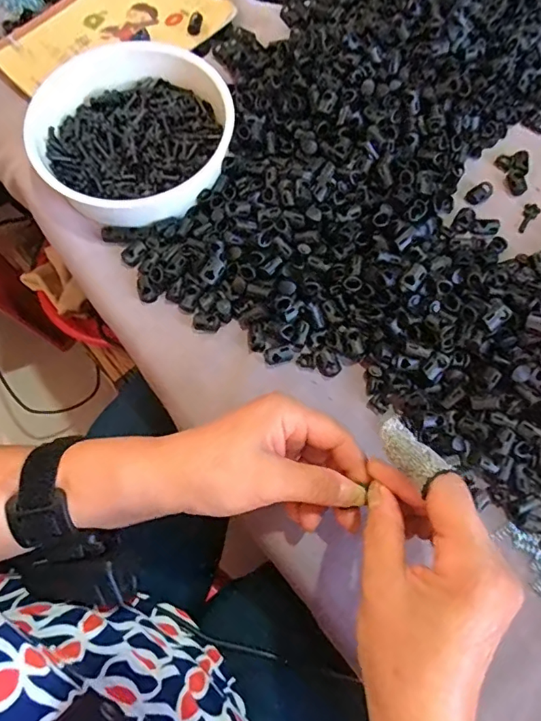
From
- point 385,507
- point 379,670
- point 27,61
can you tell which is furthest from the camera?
point 27,61

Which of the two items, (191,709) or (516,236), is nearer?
(191,709)

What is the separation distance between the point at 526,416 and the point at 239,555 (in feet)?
0.990

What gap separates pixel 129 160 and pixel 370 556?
1.160 feet

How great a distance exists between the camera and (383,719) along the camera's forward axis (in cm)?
22.7

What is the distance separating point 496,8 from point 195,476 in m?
0.477

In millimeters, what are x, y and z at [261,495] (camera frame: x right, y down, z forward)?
(-5, 73, 269)

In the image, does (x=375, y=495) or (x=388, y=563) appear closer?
(x=388, y=563)

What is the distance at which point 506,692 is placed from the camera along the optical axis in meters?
0.311

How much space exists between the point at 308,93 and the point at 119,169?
0.169m

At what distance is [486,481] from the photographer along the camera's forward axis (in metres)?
0.348

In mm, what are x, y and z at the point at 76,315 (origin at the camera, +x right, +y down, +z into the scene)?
(-243, -57, 623)

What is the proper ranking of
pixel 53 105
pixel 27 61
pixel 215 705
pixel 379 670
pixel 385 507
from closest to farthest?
pixel 379 670 → pixel 385 507 → pixel 215 705 → pixel 53 105 → pixel 27 61

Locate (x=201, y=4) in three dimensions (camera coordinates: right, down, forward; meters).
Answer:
(-0.070, -0.360, 0.504)

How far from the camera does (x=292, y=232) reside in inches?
14.96

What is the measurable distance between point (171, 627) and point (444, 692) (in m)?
0.242

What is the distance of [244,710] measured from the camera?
1.258ft

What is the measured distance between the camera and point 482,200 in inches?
16.33

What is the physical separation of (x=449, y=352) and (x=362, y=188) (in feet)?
0.474

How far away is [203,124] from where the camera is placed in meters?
0.431

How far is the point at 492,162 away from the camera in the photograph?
434 millimetres

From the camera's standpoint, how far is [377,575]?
0.244m

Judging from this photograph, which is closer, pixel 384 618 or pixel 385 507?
pixel 384 618
